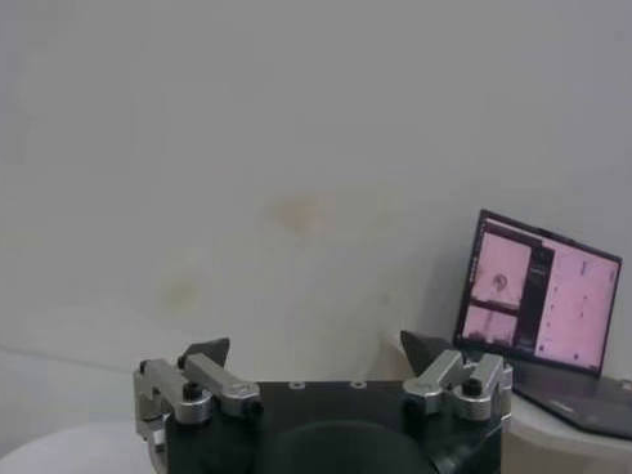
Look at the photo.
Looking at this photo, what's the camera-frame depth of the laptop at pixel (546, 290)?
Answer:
809 mm, roughly.
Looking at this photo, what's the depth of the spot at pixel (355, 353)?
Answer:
783 mm, roughly.
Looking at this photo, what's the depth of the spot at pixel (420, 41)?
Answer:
790 mm, roughly.
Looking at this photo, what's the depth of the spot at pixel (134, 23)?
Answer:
667 mm, roughly.
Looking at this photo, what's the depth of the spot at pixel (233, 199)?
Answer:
712 mm, roughly.
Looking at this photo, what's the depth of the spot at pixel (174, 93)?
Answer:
685 mm, roughly.
